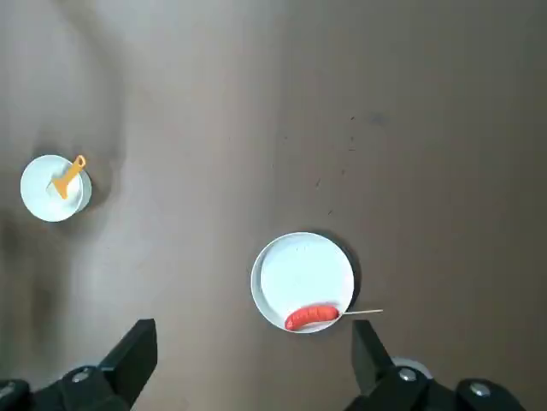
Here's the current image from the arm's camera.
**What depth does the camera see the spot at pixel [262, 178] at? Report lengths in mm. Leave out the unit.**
606

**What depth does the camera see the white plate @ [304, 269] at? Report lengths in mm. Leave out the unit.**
604

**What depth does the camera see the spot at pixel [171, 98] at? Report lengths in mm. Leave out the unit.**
610

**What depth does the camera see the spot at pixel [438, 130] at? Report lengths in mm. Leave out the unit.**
578

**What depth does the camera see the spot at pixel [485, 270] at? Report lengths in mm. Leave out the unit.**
584

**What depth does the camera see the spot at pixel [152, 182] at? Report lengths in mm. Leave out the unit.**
621

